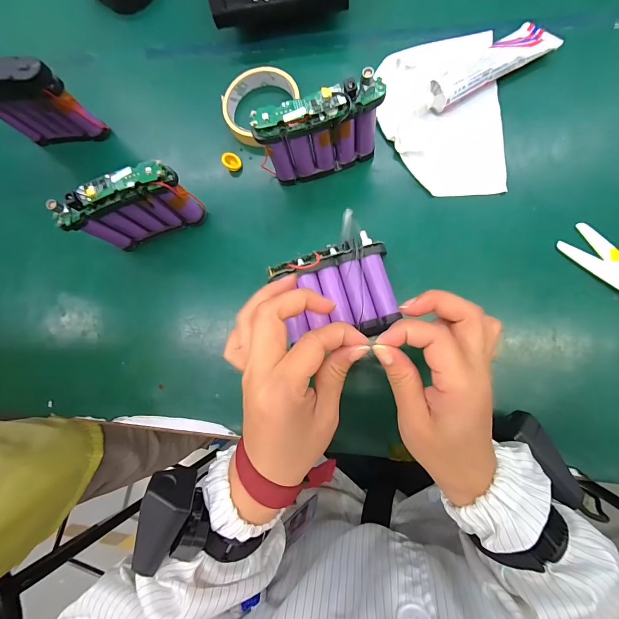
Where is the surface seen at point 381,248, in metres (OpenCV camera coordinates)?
(0.071, -0.060, 0.312)

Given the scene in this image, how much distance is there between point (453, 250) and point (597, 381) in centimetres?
17.2

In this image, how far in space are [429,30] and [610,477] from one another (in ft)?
1.621

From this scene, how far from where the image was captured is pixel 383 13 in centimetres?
38.6

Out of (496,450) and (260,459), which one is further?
(496,450)

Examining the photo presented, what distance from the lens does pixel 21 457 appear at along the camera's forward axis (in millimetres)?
455

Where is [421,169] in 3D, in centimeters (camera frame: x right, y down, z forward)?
(11.8, -14.8, 33.7)

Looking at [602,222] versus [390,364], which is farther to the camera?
[602,222]

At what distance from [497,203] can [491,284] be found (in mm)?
86

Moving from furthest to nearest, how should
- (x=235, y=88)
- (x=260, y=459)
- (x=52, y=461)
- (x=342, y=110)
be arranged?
(x=52, y=461)
(x=235, y=88)
(x=342, y=110)
(x=260, y=459)

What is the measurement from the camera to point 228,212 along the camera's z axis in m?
0.368

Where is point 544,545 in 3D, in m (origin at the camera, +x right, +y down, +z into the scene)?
(0.155, 0.156, 0.211)

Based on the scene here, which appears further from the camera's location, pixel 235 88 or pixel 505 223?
pixel 235 88

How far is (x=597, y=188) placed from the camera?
12.30 inches

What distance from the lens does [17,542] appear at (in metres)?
0.430

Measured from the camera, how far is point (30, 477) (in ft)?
1.466

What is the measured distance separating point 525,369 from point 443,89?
0.285 m

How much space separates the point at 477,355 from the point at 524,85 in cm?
32.1

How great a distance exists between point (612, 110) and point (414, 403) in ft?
1.236

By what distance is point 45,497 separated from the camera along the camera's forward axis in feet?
1.495

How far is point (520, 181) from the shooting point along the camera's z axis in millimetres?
324

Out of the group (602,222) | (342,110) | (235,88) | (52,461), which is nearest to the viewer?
(342,110)

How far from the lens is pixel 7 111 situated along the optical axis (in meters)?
0.367
